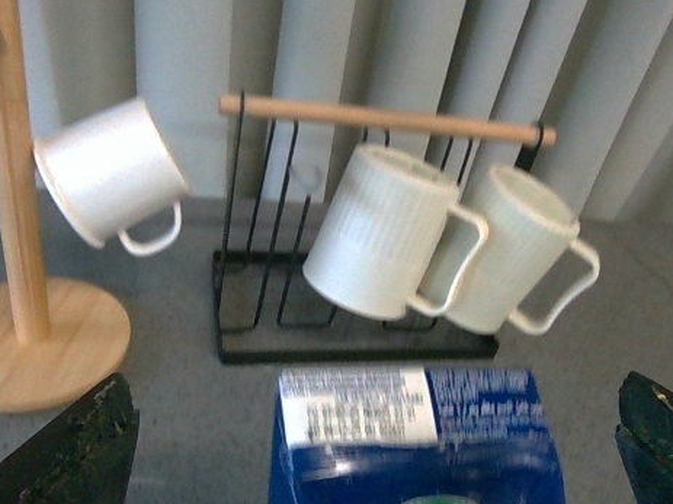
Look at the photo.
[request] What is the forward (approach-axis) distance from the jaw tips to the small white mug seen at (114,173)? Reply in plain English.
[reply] Moving straight along its axis, the tool tip reaches the level of the small white mug seen at (114,173) after 23.0 cm.
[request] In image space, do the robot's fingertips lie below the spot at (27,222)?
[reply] Yes.
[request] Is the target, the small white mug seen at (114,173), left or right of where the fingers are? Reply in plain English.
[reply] Measured against the claw, the small white mug seen at (114,173) lies left.
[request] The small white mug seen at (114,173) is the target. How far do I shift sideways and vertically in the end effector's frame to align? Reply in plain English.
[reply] The sideways and vertical offset from the gripper's axis to the small white mug seen at (114,173) is 12.1 cm to the left and 5.1 cm down.
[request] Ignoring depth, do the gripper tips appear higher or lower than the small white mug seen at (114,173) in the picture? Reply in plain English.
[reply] The gripper tips are lower in the picture.
